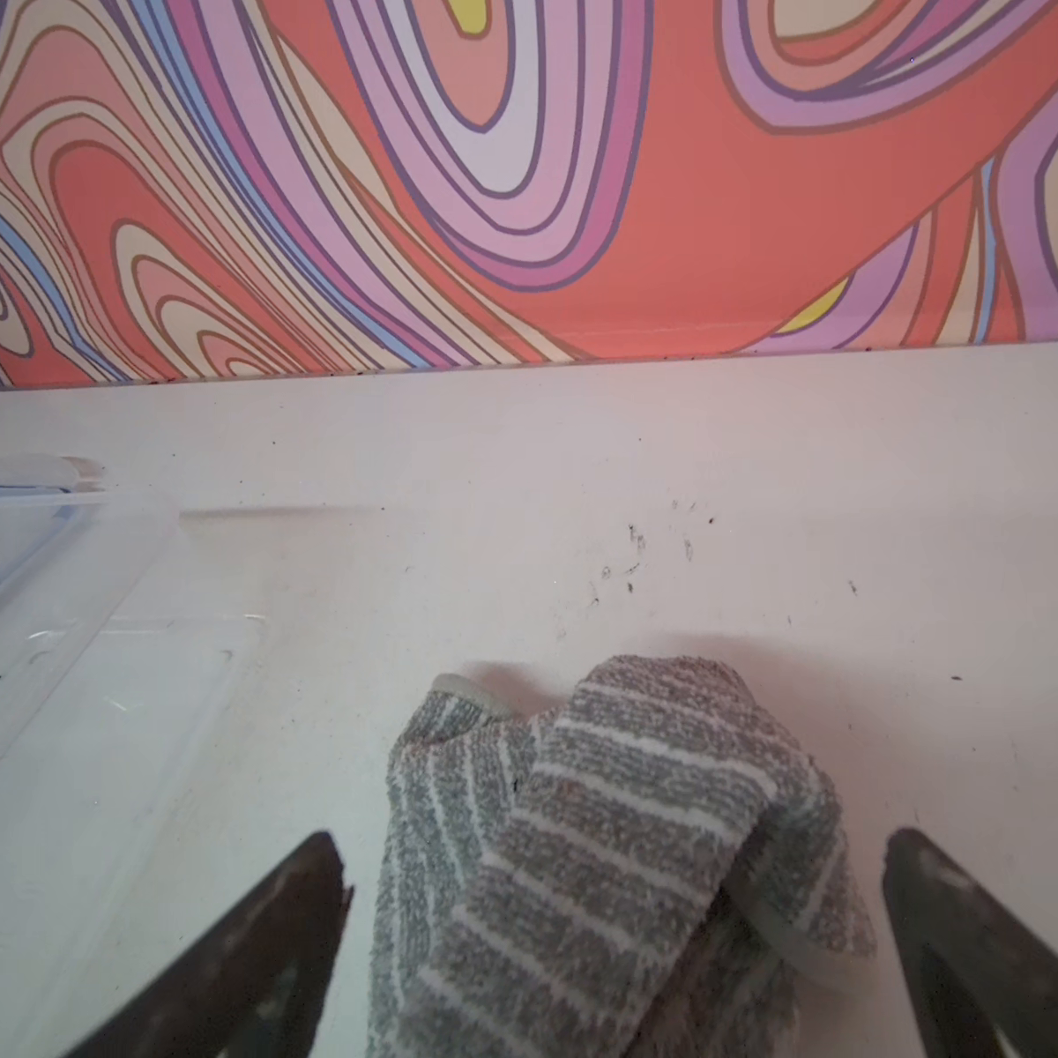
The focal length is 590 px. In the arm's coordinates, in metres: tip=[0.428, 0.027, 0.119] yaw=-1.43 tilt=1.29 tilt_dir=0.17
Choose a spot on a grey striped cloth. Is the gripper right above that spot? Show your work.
Grey striped cloth: pixel (616, 883)
Where the gripper would land: (634, 951)
Error right in the picture ≈ -0.004 m
Error up in the picture ≈ 0.013 m
Picture right, in the arm's axes = (cos(yaw), sin(yaw)) = (cos(-1.43), sin(-1.43)) = (0.140, -0.990)
Picture up, in the arm's axes = (-sin(yaw), cos(yaw)) = (0.990, 0.140)
Move = error right × picture right + error up × picture up = -0.004 × (0.140, -0.990) + 0.013 × (0.990, 0.140) = (0.012, 0.006) m
New position = tip + move = (0.428, 0.027) + (0.012, 0.006) = (0.440, 0.033) m
Distance to move = √(0.012² + 0.006²) = 0.013 m
Lined up (within 0.02 m)? 0.013 < 0.02, so yes
